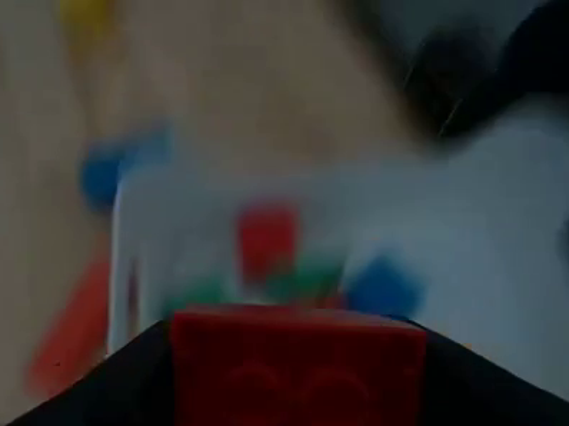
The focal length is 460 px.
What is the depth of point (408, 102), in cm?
29.1
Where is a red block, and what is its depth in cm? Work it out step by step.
Location: (298, 378)
Opposite edges: (175, 389), (418, 406)
Apparent size = sqrt((418 - 175)**2 + (406 - 389)**2) = 244 px
Actual size ~ 4.4 cm
Depth = focal length * actual size / apparent size = 460 * 4.4 / 244 = 8.3 cm
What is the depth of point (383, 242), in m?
0.252
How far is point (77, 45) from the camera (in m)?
0.327
